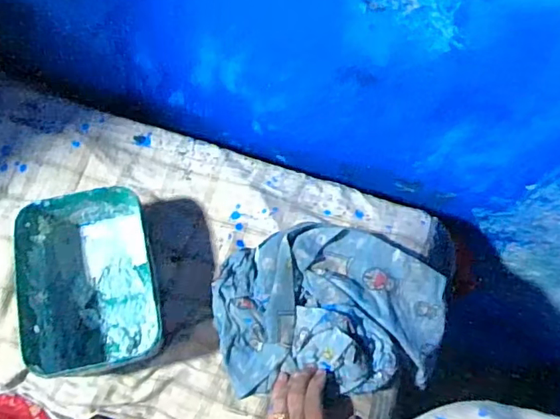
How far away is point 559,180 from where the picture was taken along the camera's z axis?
657 mm

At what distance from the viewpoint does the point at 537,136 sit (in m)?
0.616

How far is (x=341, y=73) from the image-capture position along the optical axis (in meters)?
0.640

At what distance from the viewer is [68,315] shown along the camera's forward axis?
0.633m

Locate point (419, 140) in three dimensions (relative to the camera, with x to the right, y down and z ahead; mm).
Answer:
(183, -90, 696)

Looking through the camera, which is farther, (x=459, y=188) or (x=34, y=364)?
(x=459, y=188)

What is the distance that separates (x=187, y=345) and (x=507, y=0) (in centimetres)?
49.2

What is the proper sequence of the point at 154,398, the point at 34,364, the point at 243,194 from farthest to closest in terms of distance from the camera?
1. the point at 243,194
2. the point at 154,398
3. the point at 34,364

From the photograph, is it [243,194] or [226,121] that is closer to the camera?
[243,194]

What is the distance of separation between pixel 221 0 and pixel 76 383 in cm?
47.1

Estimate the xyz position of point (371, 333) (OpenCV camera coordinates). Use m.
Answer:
(0.103, 0.141, 0.602)

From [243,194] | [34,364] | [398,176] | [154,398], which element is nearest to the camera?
[34,364]

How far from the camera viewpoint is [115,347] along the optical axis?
62.6cm

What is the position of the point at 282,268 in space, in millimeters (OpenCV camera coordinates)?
(3, 68, 614)

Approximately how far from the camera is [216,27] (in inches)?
25.34

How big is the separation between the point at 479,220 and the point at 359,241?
0.245 metres

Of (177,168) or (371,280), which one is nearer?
(371,280)

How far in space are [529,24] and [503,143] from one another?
0.639ft

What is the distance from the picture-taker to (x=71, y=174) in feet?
2.296

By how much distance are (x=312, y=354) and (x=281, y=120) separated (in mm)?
325

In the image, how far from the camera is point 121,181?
69.8 cm

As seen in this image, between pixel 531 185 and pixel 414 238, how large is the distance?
16.3cm

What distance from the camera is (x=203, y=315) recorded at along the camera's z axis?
0.644 meters
